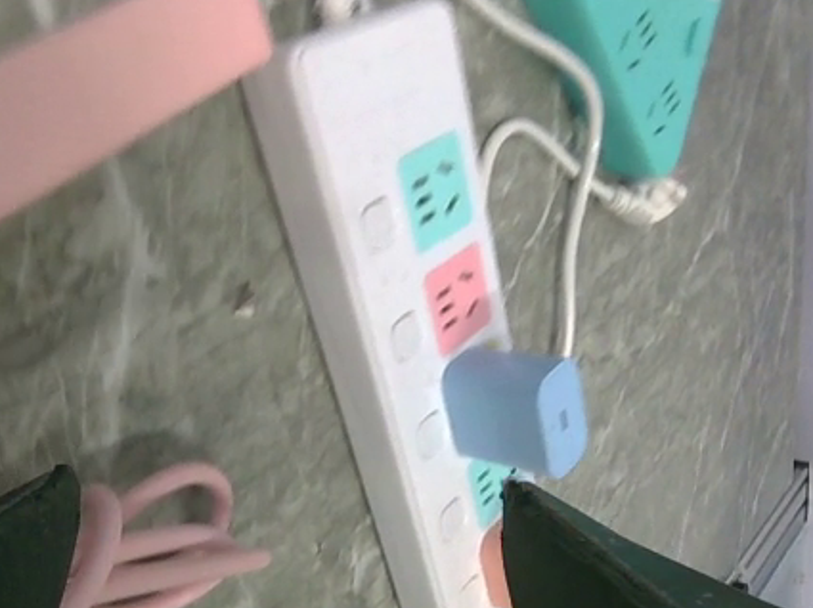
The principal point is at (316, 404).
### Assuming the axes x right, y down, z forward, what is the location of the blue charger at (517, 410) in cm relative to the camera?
(7.1, 0.2, 26.4)

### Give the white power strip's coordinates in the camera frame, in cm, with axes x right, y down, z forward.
(1.4, -9.4, 23.4)

